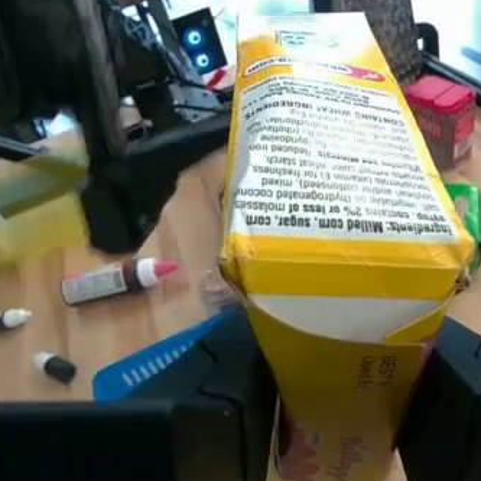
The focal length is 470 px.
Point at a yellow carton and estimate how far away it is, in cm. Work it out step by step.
Location: (345, 253)
Endpoints: (221, 250), (471, 250)
Span in the image = 471 - 221 = 250 px
Physical span ~ 3.3 cm
Distance = focal length * physical span / span in the image = 470 * 3.3 / 250 = 6.2 cm
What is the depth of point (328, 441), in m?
0.08
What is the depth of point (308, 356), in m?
0.07
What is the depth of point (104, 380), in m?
0.36
